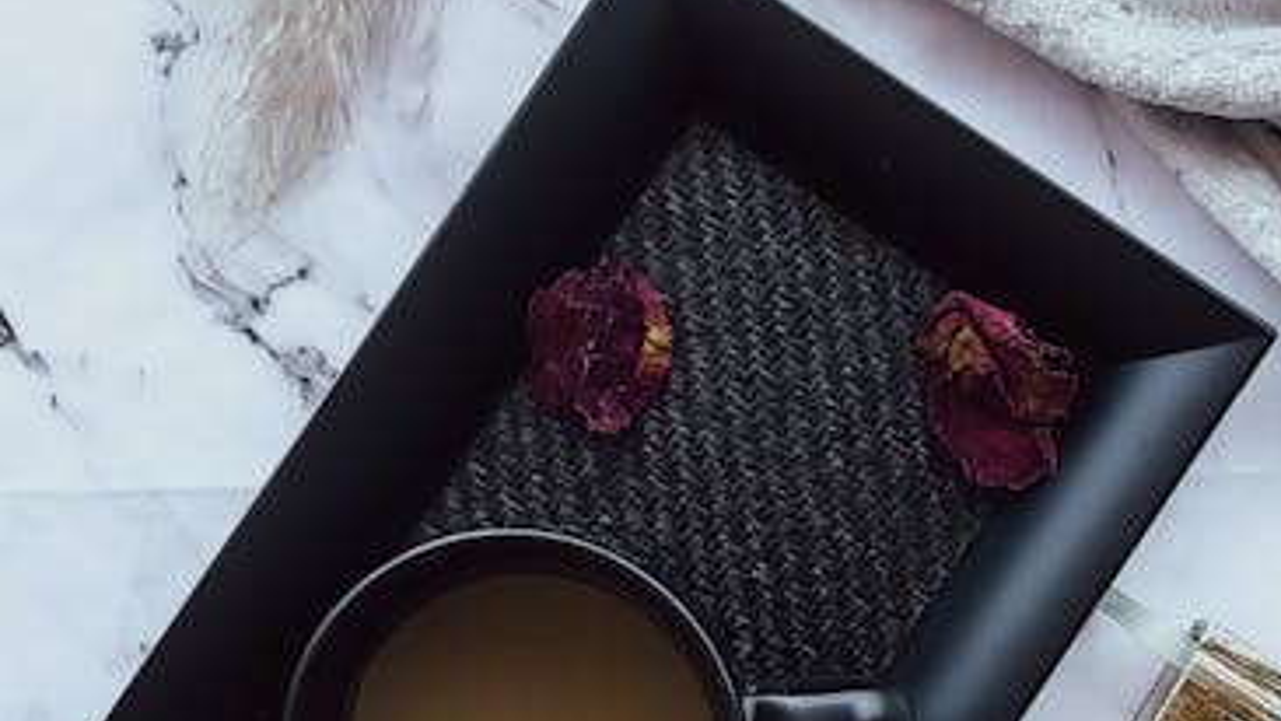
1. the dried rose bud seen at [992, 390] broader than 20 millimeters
yes
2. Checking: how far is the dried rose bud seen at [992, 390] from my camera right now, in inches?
33.4 inches
